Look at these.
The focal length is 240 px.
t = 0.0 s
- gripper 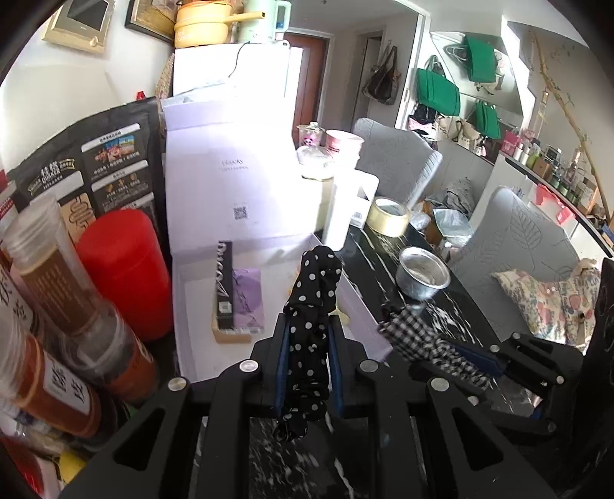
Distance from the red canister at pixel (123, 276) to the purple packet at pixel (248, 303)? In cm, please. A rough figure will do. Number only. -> 14
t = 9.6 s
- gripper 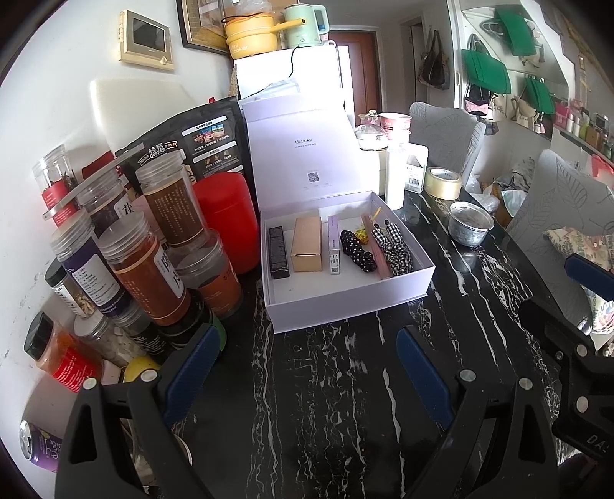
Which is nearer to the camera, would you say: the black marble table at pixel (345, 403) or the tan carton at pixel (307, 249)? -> black marble table
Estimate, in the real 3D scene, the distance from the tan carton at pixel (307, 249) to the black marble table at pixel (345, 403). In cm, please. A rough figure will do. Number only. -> 22
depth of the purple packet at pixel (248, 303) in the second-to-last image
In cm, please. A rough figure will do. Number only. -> 26
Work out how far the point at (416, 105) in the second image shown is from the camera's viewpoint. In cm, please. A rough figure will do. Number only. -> 74
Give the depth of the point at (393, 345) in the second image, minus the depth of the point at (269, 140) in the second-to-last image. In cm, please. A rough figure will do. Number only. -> -11
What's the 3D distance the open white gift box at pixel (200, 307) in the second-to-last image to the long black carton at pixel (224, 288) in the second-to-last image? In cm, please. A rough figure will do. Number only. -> 10
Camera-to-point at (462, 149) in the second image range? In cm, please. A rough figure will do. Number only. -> 55
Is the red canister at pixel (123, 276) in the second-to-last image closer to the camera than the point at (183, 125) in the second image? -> Yes.
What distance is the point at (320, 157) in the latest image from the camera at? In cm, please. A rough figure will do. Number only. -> 43
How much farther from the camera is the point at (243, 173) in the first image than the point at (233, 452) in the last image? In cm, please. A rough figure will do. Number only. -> 16
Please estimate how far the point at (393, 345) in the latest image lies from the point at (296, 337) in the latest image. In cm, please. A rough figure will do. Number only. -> 12
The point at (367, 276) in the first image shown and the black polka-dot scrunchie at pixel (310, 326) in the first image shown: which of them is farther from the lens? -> point at (367, 276) in the first image shown
